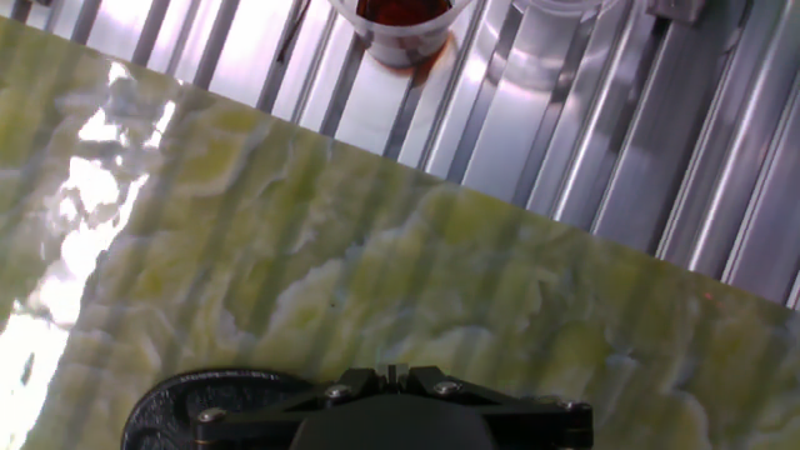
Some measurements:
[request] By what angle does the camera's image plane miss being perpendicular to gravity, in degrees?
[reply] 3
